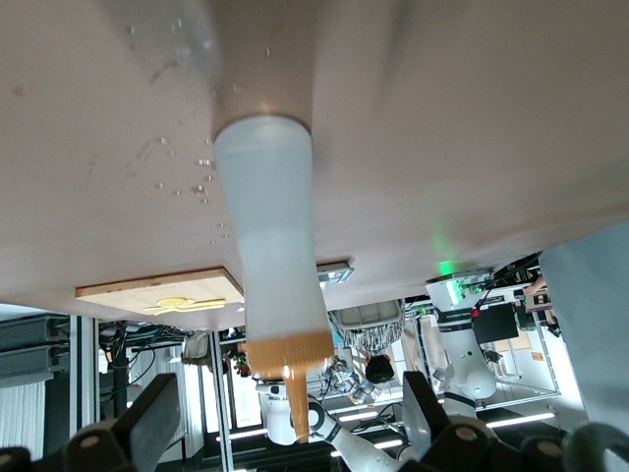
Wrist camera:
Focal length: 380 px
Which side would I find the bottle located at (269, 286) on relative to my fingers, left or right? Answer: left
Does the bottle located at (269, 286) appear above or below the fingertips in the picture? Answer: above
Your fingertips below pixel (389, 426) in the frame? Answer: no
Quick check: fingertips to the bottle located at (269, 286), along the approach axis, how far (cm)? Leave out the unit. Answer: 6.3
